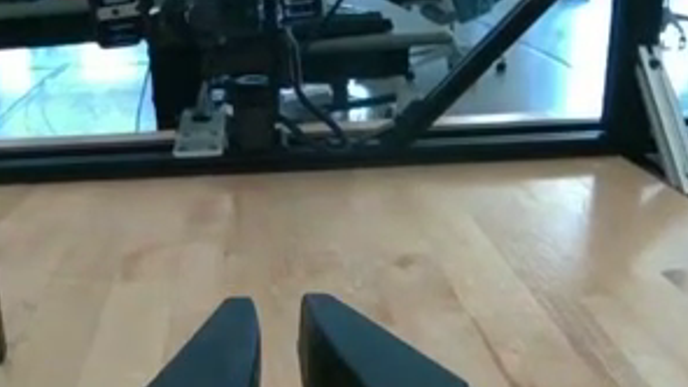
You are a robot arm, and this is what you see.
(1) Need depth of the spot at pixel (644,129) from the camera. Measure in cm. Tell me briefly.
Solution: About 78.8 centimeters from the camera.
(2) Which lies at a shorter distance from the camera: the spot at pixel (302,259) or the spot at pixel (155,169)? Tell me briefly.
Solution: The spot at pixel (302,259), by the look of it.
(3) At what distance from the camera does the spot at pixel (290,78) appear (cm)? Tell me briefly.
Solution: 74.8 centimeters from the camera.
